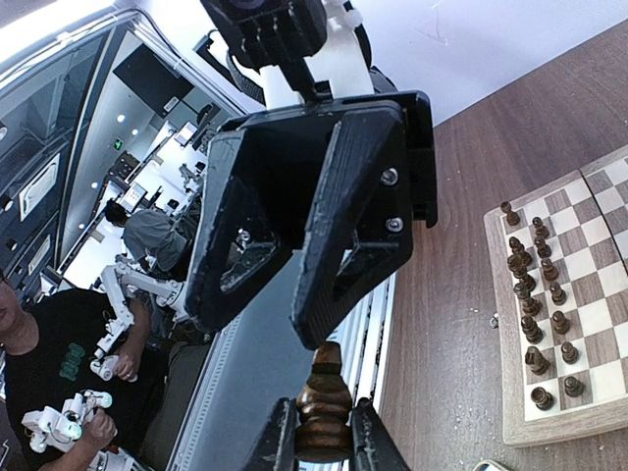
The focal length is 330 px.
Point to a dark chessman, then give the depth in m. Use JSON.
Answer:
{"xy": [324, 402], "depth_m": 0.082}

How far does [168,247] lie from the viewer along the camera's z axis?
2704 millimetres

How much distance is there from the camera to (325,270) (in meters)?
0.087

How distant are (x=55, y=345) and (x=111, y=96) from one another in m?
3.673

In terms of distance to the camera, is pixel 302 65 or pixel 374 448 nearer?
pixel 374 448

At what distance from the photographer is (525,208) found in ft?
1.160

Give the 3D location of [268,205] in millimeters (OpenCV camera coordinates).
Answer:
(-21, -12, 141)

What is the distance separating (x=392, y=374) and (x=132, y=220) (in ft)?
9.437

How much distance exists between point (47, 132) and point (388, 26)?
169.92 inches

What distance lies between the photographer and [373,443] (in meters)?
0.066

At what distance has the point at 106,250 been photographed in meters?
3.420

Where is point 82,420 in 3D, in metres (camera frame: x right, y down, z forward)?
(-0.621, 0.494, 0.628)

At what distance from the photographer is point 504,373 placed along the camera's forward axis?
26.2 cm

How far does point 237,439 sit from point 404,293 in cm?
39.7

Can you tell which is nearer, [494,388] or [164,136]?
[494,388]

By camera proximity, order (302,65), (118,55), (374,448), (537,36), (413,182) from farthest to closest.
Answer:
1. (118,55)
2. (537,36)
3. (413,182)
4. (302,65)
5. (374,448)

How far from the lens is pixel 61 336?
79.7cm

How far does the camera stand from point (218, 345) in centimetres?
80.6
